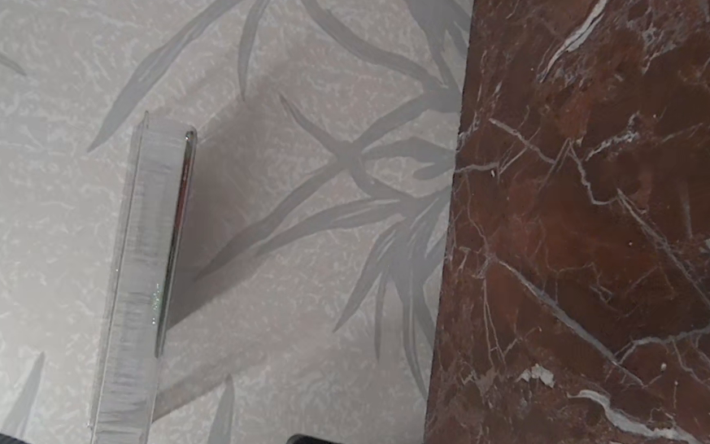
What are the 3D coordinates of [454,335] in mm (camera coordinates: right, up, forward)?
(114, -126, 640)

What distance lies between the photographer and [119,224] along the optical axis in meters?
0.642

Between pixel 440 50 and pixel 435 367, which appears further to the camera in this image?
pixel 440 50

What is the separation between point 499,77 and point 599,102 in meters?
0.180

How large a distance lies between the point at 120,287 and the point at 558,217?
42.9 centimetres

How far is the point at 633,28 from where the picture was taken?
1.416 ft

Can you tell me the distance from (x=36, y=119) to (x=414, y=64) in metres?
0.489

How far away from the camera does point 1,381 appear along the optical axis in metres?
0.631

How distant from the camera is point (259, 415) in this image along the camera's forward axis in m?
0.713

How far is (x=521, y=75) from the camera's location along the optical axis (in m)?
0.577

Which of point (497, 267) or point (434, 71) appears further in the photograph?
point (434, 71)

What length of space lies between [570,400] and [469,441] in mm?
172

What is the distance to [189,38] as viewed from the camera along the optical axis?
2.290 feet

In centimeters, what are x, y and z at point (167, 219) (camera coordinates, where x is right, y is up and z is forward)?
(-20.4, 0.1, 58.5)

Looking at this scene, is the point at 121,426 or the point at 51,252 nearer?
the point at 121,426

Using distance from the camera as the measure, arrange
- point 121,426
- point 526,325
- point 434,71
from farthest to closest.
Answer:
1. point 434,71
2. point 121,426
3. point 526,325

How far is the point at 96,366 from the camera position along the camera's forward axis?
639 mm

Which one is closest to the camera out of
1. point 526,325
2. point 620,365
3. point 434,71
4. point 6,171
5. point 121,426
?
point 620,365

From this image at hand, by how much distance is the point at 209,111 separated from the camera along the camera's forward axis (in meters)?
0.704

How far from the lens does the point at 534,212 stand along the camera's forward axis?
523 mm

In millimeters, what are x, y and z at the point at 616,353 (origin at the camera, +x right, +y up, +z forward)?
(187, -90, 400)

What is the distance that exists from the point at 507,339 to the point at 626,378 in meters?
0.153

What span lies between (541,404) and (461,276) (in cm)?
19.5
